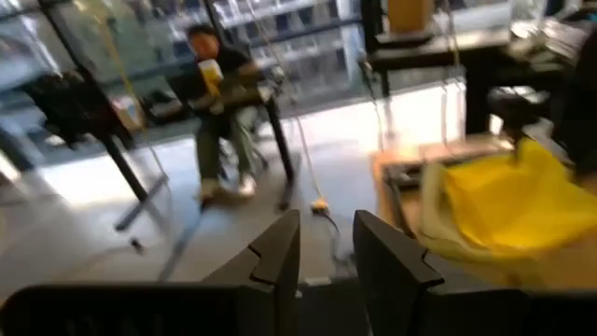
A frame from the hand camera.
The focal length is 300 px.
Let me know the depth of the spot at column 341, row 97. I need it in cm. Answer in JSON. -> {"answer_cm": 345.3}
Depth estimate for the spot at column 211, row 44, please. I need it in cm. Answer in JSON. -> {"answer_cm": 215.6}
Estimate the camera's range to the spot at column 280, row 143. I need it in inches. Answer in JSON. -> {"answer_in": 85.6}
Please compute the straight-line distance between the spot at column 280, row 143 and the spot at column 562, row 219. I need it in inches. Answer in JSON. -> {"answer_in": 74.9}
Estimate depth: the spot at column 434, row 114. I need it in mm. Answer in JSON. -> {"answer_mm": 2815}
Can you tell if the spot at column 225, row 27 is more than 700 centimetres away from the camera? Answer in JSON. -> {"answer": false}
